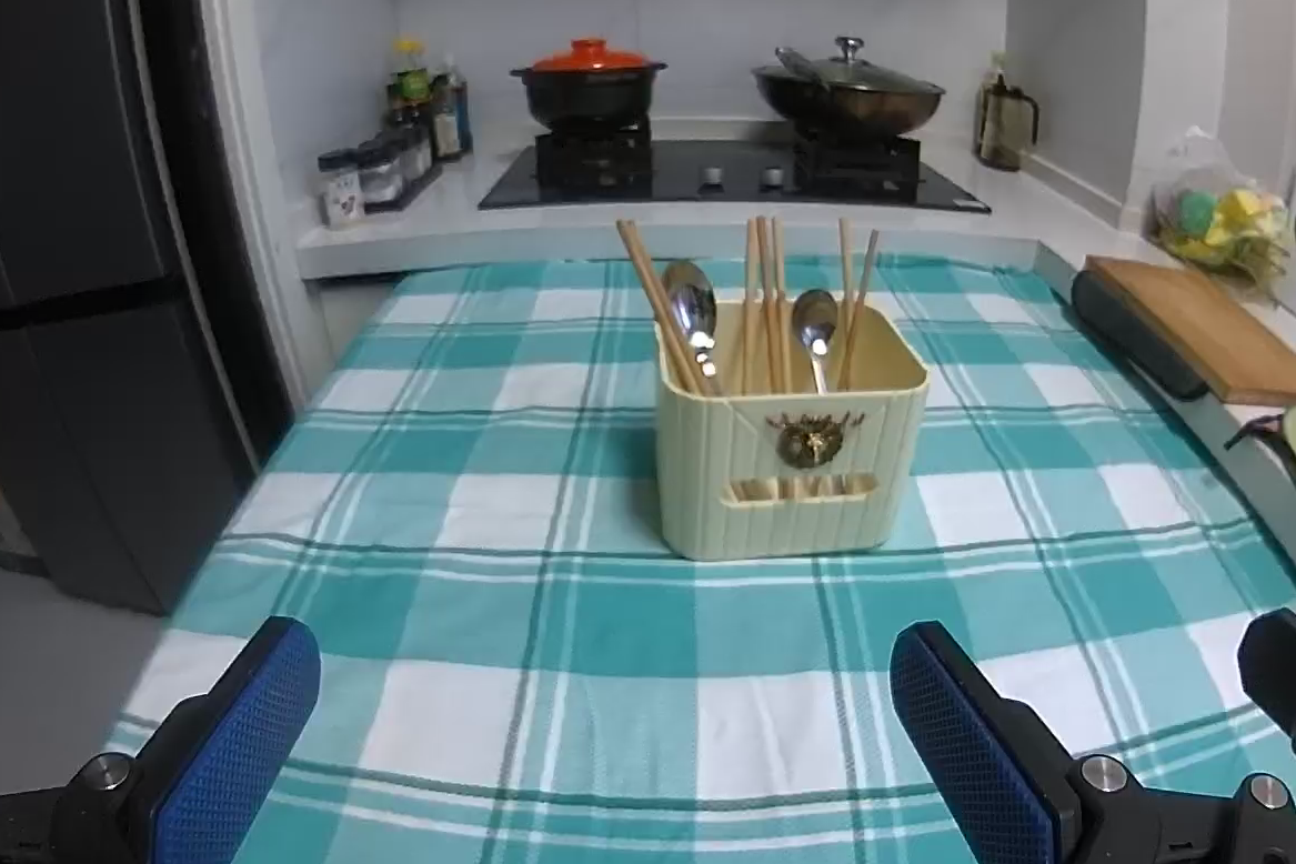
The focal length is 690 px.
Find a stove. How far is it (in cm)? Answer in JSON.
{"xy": [621, 163], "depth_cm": 101.9}
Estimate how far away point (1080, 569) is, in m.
0.391
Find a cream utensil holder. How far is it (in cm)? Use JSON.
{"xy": [732, 499], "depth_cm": 40.5}
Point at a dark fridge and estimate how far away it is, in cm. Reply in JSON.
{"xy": [97, 268], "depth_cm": 83.2}
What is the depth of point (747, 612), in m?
0.398
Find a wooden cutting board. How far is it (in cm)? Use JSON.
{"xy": [1171, 298], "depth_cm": 57.0}
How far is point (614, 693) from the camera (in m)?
0.357
